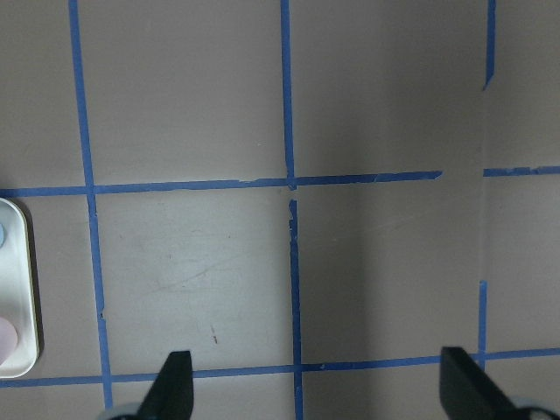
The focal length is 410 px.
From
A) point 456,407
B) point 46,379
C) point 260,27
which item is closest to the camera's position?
point 456,407

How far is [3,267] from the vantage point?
0.48 m

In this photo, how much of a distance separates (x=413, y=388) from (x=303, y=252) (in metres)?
0.23

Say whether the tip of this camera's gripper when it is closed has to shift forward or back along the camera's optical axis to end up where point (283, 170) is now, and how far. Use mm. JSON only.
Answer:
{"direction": "forward", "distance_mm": 330}

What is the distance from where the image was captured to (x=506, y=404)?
4.35 inches

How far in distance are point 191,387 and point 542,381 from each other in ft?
1.85

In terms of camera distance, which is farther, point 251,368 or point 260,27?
point 251,368

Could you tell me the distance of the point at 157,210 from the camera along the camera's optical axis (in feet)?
1.60

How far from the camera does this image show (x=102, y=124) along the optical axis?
476mm

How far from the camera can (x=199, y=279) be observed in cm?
50.1

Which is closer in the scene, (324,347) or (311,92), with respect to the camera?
(311,92)

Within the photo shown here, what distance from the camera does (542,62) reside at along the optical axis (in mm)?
488

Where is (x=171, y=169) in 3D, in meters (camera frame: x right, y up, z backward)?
(-0.133, 0.051, -0.484)

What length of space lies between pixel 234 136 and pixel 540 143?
0.38 m

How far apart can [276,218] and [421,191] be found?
0.18 meters

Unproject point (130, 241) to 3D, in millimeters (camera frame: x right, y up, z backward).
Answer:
(-184, -36, -492)

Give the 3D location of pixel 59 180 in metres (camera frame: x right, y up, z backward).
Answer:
(-0.264, 0.037, -0.481)

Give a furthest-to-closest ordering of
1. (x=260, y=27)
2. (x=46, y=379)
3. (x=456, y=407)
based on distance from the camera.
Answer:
(x=46, y=379), (x=260, y=27), (x=456, y=407)

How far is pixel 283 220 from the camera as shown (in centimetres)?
49.7

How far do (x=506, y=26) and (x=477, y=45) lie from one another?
0.04m

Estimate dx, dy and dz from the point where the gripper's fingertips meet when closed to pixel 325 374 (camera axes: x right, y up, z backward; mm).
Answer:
(42, -152, -360)

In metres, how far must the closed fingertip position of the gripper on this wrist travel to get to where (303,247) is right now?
0.34

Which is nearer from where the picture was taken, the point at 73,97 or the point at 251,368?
the point at 73,97

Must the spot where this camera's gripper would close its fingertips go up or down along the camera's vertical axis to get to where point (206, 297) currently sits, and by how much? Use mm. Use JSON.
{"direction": "down", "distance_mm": 50}

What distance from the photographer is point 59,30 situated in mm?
462

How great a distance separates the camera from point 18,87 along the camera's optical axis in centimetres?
46.7

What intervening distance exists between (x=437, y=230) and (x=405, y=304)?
10.1 centimetres
